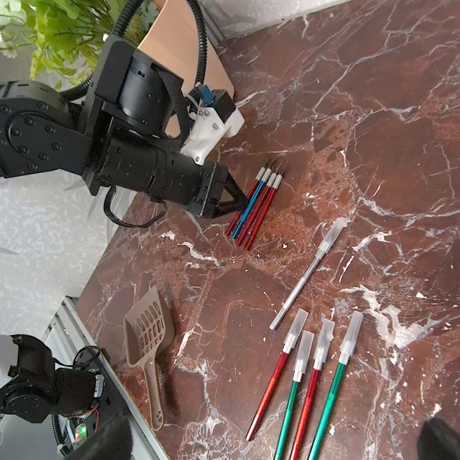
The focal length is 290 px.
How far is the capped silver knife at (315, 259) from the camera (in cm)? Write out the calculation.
Actual size: about 14.9 cm
Edge pixels: (270, 328), (344, 217)
Apparent size = sqrt((344 - 270)^2 + (328 - 217)^2) = 133 px
Depth = focal length * actual size / apparent size = 290 * 14.9 / 133 = 32.5 cm
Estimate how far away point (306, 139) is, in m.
0.434
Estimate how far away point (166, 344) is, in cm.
43.4
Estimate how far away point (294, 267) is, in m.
0.364
